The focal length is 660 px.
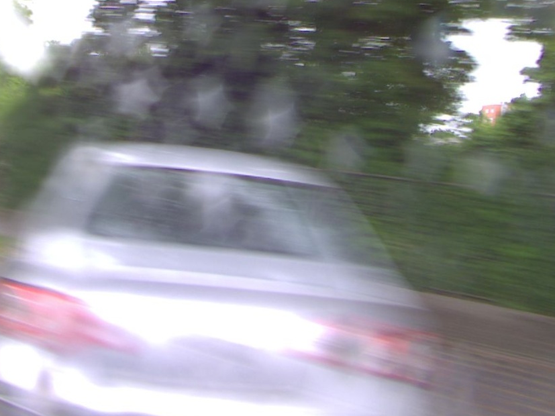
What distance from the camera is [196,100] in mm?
9463

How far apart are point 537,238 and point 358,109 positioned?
8.54 feet

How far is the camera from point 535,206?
7.88 m

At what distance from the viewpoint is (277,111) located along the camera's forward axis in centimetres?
907

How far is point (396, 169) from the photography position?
865 centimetres

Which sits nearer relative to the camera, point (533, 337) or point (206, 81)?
point (533, 337)

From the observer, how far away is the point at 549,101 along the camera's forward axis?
20111 millimetres

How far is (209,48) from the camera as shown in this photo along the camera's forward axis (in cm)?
847

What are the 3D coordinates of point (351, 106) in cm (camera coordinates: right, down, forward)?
(93, -129, 887)

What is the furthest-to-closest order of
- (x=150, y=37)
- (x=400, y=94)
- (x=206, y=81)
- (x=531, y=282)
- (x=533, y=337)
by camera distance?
(x=150, y=37)
(x=206, y=81)
(x=400, y=94)
(x=531, y=282)
(x=533, y=337)

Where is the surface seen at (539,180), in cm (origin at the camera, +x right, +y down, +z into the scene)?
(288, -32, 806)

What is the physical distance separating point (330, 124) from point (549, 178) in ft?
8.62

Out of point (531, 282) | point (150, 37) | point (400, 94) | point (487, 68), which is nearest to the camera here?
point (531, 282)

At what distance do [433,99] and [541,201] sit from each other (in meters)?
2.28

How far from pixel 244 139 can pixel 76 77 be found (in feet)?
11.1

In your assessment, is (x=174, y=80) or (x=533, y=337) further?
(x=174, y=80)

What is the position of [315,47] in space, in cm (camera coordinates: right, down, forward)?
(46, -202, 875)

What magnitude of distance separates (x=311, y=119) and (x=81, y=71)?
12.6 ft

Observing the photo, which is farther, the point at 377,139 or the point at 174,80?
the point at 174,80

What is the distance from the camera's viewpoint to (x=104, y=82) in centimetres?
1012

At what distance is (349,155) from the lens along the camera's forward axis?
10416 millimetres

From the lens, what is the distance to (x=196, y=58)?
9017mm

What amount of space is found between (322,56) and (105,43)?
3455 millimetres
